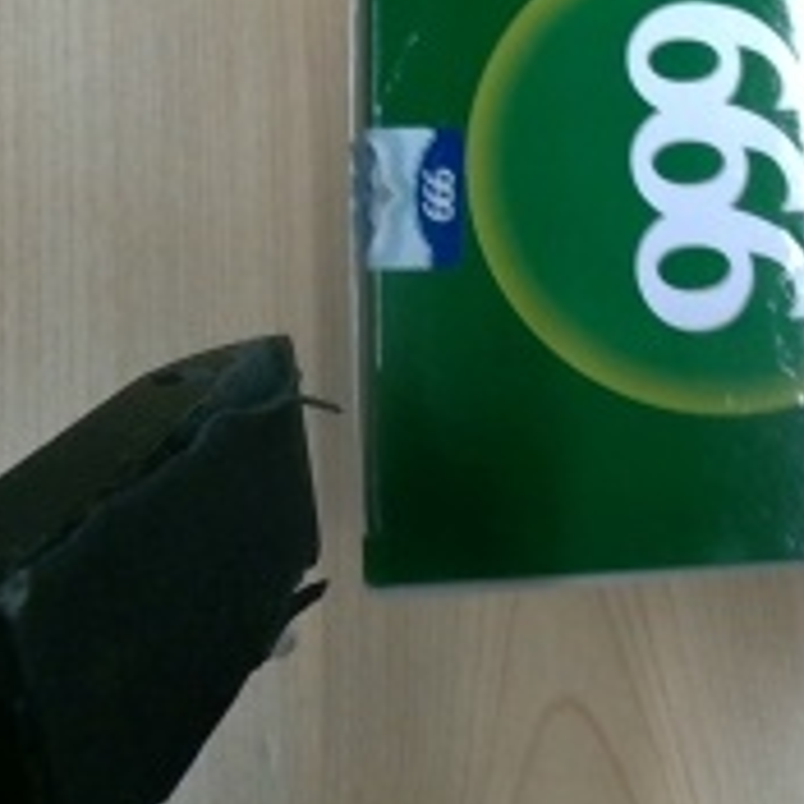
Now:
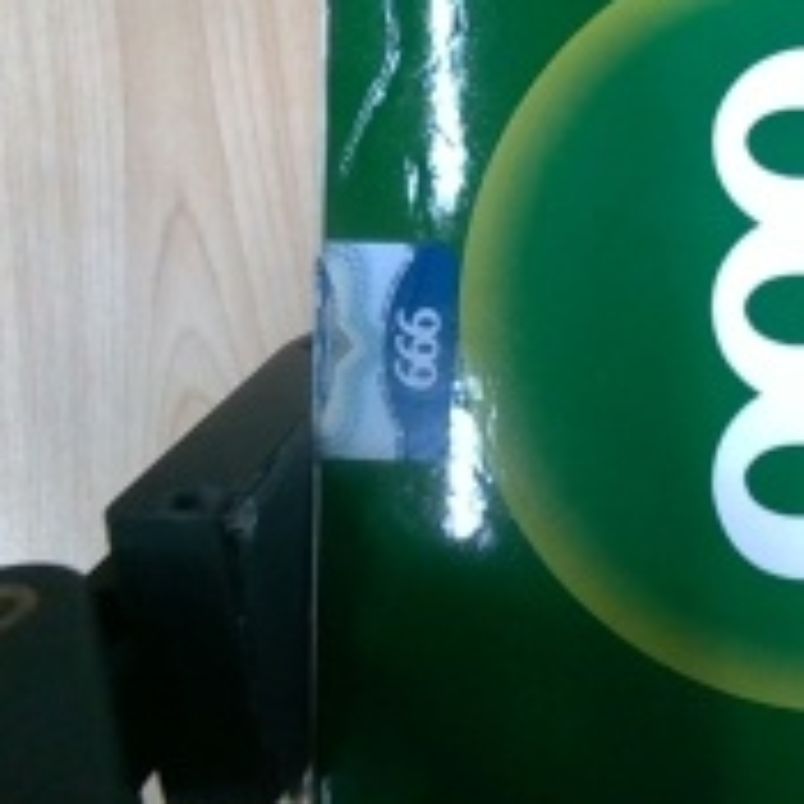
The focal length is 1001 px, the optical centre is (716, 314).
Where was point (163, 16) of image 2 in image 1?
hidden
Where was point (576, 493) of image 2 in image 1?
moved
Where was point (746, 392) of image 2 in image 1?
moved
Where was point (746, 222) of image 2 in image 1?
moved
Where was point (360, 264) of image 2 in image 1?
moved
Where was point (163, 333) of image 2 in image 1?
hidden
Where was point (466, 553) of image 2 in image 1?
moved
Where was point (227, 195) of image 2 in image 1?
hidden
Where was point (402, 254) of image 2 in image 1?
moved
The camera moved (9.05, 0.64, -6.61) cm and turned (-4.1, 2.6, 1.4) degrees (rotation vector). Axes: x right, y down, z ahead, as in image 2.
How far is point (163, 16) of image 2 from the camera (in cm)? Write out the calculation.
Same point in image 1: hidden, so can't triangulate
Depth ≈ 24.5 cm
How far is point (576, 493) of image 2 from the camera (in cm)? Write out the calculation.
Same point in image 1: it moved, so can't triangulate
Depth ≈ 6.1 cm
